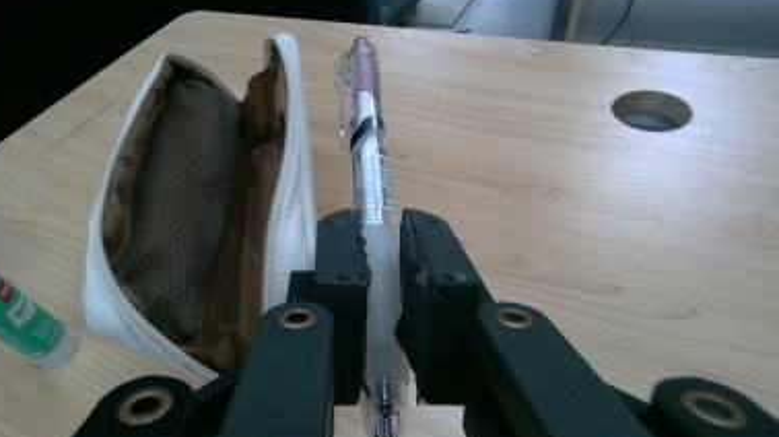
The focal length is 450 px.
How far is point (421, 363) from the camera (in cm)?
8.1
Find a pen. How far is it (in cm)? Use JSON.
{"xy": [382, 396], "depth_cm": 9.0}
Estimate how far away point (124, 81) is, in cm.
49.4
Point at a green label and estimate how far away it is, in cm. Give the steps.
Pixel: (7, 314)
Edges: (0, 339), (26, 297)
Size in the image = √((26 - 0)² + (339 - 297)²) = 49 px
Actual size ≈ 2.4 cm
Depth = focal length × actual size / size in the image = 450 × 2.4 / 49 = 22.0 cm
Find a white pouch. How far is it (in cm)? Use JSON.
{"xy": [200, 225], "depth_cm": 22.2}
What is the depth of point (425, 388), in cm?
8.0
